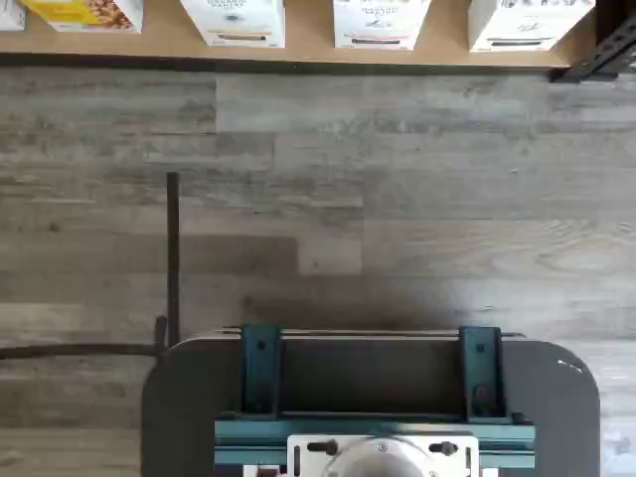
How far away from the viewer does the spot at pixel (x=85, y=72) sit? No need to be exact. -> 40 in
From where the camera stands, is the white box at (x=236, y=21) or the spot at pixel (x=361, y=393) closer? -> the spot at pixel (x=361, y=393)
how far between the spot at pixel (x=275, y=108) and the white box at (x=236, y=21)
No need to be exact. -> 8 in
